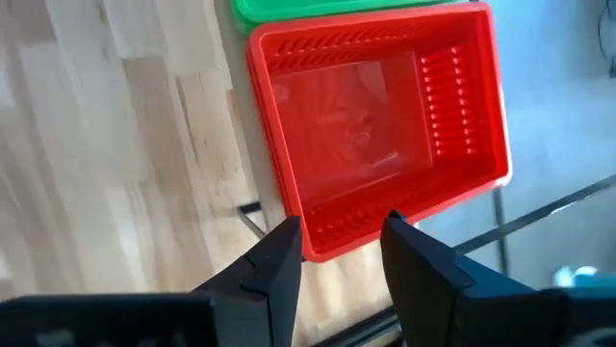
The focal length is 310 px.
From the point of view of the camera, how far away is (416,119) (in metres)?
0.243

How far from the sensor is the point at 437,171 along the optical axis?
0.777 feet

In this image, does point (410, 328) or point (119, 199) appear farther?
point (119, 199)

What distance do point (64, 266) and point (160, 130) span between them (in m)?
0.157

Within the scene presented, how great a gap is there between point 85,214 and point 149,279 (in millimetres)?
90

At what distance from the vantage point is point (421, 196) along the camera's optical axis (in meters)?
0.202

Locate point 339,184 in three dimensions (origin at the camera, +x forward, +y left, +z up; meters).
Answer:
(0.224, -0.019, -0.006)

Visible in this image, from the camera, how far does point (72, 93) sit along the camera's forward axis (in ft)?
0.939

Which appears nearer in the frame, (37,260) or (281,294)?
(281,294)

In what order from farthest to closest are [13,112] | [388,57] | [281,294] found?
[13,112] → [388,57] → [281,294]

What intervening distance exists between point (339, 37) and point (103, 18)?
0.255m

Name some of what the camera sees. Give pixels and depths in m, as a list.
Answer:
- red basket (379, 115): 0.231 m

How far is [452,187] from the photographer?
20.5 cm

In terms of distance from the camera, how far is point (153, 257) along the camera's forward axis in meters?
0.326

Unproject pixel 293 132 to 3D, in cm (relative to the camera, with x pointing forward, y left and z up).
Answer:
(20.6, 1.3, 2.8)

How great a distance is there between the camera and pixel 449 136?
0.766 feet

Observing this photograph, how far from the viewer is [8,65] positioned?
0.875 feet

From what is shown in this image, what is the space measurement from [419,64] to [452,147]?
0.068 m
